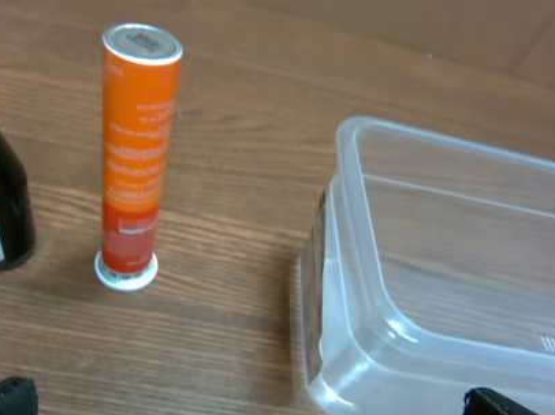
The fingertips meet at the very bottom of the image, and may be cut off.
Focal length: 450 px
What planar nudge makes the fingers point straight at the orange tube @ (144, 52)?
Answer: left: 34 mm, then up: 66 mm
Checking alignment with the container @ (490, 268): does the arm go left or right?
Answer: right
What is the remaining forward travel for the fingers to reach the container @ (490, 268)?
Answer: ~219 mm
Quick one: depth of the orange tube @ (144, 52)?
Answer: ~149 mm
